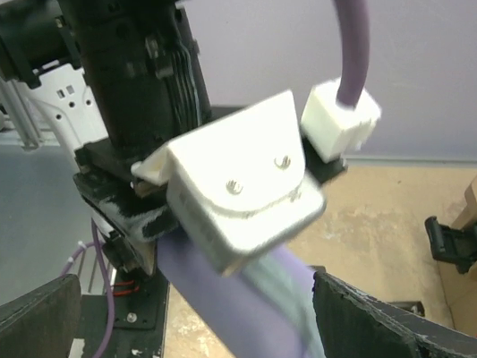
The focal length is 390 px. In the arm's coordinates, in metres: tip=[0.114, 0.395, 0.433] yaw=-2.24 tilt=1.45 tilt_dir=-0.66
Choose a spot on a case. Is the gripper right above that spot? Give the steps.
Case: at (253, 332)
Spot straight below the gripper: (196, 280)
Gap right in the picture ≈ 0.025 m
Gap up in the picture ≈ -0.006 m
Picture right, in the arm's axes = (cos(yaw), sin(yaw)) = (cos(-2.24), sin(-2.24)) = (-0.620, -0.784)
Picture up, in the arm's axes = (-sin(yaw), cos(yaw)) = (0.784, -0.620)
Move = gap right × picture right + gap up × picture up = 0.025 × (-0.620, -0.784) + (-0.006) × (0.784, -0.620) = (-0.020, -0.016) m
Target = tip + move = (0.114, 0.395) + (-0.020, -0.016) = (0.094, 0.379) m
Length of the move = √((-0.020)² + (-0.016)²) = 0.026 m
Lined up (within 0.02 m)? 0.026 ≥ 0.02, so no
